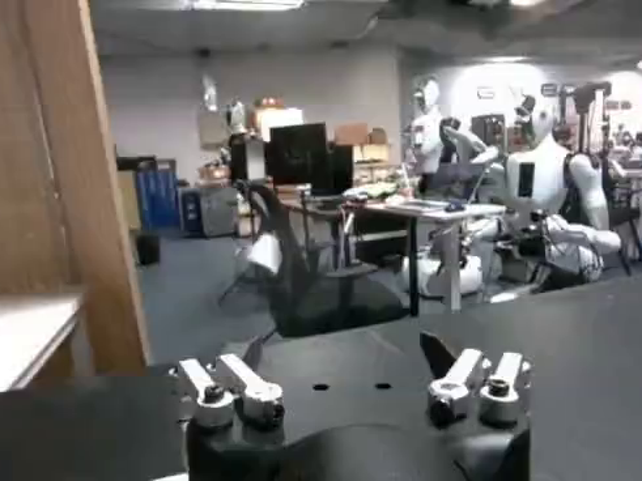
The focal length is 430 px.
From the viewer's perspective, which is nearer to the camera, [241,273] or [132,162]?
[241,273]

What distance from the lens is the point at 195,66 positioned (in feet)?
21.016

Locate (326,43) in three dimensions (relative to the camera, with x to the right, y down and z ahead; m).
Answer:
(0.078, -2.836, 6.204)

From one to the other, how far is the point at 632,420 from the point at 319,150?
84.93 inches

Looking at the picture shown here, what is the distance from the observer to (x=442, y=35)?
6.013m

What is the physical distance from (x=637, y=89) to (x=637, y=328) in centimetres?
623.6

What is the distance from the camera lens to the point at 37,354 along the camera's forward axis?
2.385 ft

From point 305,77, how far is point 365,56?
915 mm

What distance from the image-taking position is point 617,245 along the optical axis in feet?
5.884

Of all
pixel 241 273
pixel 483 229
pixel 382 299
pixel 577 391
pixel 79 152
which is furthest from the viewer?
pixel 241 273

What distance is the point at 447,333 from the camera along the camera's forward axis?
2.076 feet

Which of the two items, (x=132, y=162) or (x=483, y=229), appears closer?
(x=483, y=229)

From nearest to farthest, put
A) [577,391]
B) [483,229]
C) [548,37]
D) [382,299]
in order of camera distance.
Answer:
[577,391] < [382,299] < [483,229] < [548,37]

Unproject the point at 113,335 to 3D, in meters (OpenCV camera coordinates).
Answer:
(-0.538, 0.245, 1.114)

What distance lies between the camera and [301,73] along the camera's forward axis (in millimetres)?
6314

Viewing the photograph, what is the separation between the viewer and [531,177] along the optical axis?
2.041 meters

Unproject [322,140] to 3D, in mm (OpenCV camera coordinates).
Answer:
(9, -562, 2427)

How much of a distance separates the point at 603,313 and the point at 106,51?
286.62 inches

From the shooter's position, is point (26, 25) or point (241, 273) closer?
point (26, 25)

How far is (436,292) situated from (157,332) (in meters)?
1.993

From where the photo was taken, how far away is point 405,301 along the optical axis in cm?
317.3

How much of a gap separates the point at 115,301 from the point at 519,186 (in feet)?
6.034

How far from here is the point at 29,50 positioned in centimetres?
116.2
